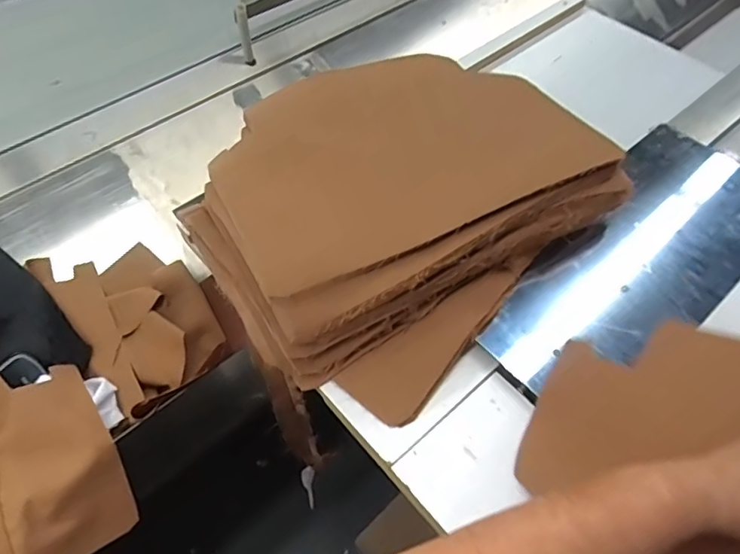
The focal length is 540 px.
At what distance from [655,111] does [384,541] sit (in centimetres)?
104.1

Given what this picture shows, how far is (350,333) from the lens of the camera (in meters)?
0.530

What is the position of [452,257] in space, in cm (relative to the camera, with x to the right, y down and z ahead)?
(8.2, -1.9, 53.3)

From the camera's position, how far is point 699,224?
0.647 metres

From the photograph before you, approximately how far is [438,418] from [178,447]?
0.930 m

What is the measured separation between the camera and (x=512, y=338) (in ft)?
1.842

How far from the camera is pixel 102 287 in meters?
0.730

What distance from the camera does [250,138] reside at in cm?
62.0

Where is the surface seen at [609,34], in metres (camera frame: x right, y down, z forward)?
(0.478, -0.485, 1.069)

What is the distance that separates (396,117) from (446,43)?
0.456 metres

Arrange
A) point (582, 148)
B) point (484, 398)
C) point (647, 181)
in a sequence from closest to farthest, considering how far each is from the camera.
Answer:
point (484, 398), point (582, 148), point (647, 181)

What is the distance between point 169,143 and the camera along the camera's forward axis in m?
0.808

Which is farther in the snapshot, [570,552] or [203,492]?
[203,492]

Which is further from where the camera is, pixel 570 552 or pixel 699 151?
pixel 699 151

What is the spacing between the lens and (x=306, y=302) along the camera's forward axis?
19.76 inches

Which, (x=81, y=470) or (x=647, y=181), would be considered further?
(x=647, y=181)

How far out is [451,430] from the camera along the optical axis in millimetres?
523

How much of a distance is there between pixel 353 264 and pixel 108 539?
0.418 m

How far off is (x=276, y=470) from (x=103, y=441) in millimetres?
776

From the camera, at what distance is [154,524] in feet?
3.955

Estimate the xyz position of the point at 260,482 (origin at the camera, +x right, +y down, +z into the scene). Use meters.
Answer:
(-0.265, 0.499, 1.295)

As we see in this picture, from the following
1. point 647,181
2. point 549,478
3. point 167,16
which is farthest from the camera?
point 167,16

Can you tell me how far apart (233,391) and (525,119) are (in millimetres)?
966
